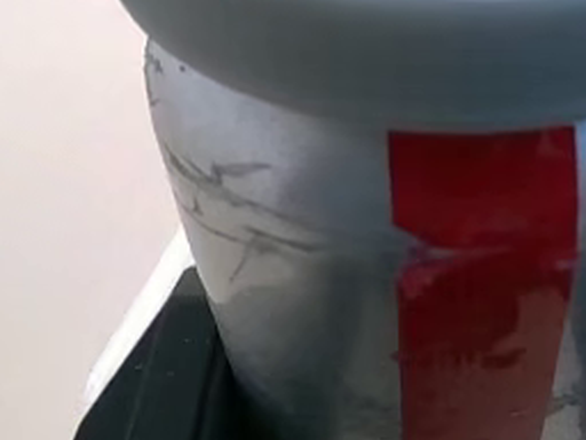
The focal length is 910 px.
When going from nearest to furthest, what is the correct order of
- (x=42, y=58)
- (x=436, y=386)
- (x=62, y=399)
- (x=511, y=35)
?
(x=511, y=35) < (x=436, y=386) < (x=62, y=399) < (x=42, y=58)

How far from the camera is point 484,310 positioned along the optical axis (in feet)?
0.25

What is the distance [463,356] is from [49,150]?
0.859 feet

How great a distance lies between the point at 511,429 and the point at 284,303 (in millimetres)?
27

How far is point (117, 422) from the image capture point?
0.329 ft

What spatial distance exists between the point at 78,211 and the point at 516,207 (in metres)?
0.25

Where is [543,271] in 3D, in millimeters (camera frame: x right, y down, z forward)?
(21, 4, 74)

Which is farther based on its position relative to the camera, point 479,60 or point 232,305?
point 232,305

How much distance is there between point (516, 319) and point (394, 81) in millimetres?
28

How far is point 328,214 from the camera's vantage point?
0.244ft

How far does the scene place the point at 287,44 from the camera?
0.204 ft

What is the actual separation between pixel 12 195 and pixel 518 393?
9.78 inches

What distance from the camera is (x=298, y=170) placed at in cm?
7.3

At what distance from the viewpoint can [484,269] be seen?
0.07 m

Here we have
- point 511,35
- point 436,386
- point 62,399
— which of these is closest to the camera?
point 511,35

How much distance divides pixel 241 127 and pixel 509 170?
2.2 cm

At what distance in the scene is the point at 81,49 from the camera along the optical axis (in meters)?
0.36

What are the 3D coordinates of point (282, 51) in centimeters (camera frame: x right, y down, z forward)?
(-0.1, -1.2, 6.3)

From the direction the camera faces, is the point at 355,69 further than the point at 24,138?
No

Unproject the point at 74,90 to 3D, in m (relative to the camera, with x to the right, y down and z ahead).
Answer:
(-0.080, -0.048, 0.343)

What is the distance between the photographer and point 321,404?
0.309 feet

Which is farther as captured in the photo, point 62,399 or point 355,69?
point 62,399

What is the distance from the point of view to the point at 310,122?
0.07m
